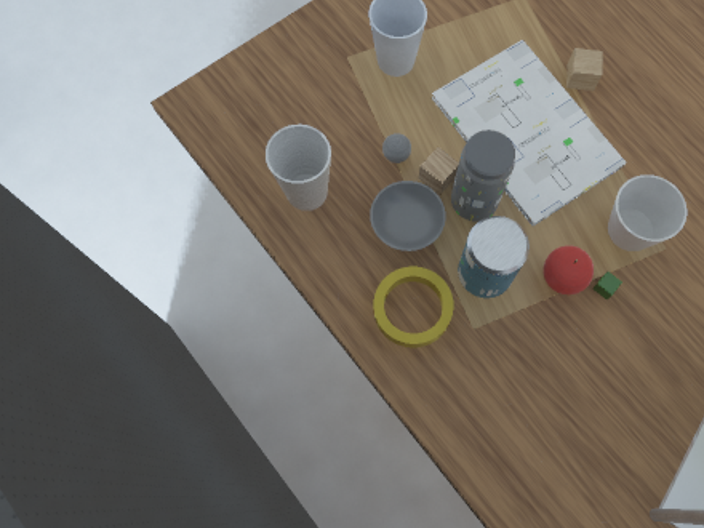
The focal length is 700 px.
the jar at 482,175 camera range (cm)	81.8
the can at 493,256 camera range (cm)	81.5
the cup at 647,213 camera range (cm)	93.4
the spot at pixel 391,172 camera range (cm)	97.7
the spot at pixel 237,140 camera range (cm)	100.0
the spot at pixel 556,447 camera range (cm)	85.0
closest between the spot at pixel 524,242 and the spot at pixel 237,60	spot at pixel 524,242
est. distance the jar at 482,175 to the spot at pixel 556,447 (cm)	34.8
